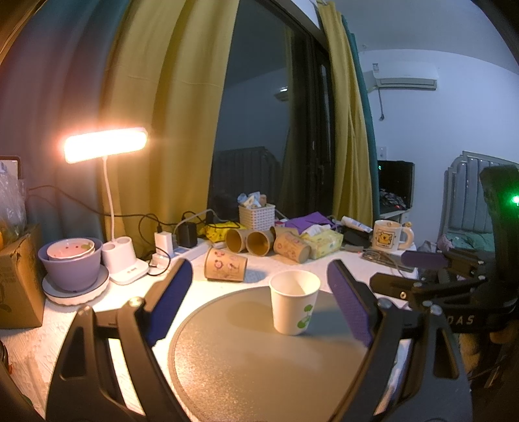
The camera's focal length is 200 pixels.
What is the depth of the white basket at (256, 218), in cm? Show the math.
True span ≈ 12.1 cm
Opposite edges: (239, 218), (274, 216)
Span in the image = √((274 − 239)² + (218 − 216)²) = 35 px
Depth = focal length × true span / span in the image = 200 × 12.1 / 35 = 69.1 cm
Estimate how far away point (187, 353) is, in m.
0.20
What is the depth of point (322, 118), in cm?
118.2
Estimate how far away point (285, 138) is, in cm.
127.9
